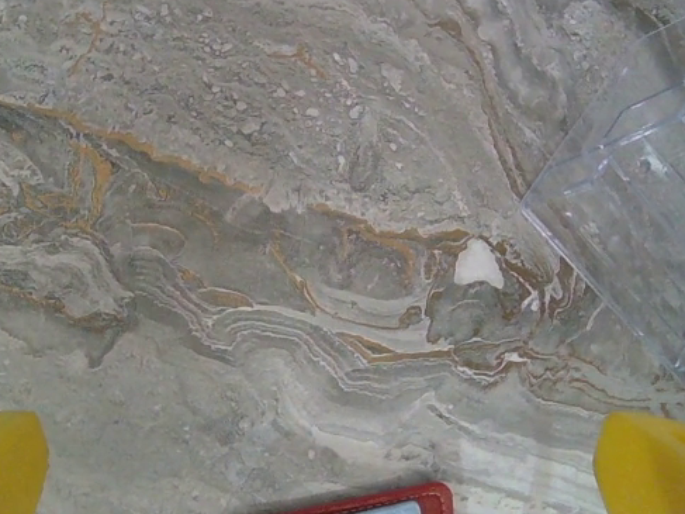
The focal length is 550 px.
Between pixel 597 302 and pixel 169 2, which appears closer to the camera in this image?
pixel 169 2

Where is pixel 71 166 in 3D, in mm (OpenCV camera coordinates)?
(-80, -26, 157)

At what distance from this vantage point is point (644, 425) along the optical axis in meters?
0.085

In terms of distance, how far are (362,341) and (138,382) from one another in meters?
0.073

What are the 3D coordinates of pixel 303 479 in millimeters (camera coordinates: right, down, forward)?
(-13, 71, 178)

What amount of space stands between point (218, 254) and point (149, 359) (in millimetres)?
38

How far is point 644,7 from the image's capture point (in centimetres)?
25.0

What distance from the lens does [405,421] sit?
0.193 meters

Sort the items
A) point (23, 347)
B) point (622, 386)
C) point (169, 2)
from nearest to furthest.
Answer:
point (23, 347), point (169, 2), point (622, 386)

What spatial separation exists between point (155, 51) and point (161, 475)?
0.423 ft

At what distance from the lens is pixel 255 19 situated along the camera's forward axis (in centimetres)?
18.0

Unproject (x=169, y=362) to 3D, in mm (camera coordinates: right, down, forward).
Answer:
(-52, 32, 164)

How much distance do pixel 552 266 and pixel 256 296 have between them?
118mm

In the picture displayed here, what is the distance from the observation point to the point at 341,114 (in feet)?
0.624

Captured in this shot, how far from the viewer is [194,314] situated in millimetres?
168

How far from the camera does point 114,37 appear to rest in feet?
0.534

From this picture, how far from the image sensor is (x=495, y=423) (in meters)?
0.206

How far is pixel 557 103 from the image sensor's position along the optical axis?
0.227 meters

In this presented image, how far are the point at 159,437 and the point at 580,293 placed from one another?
166 mm

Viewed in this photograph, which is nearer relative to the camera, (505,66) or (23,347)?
(23,347)

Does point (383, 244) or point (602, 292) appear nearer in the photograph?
point (383, 244)

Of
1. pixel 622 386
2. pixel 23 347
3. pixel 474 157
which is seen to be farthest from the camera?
pixel 622 386

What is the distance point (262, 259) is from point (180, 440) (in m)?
0.060
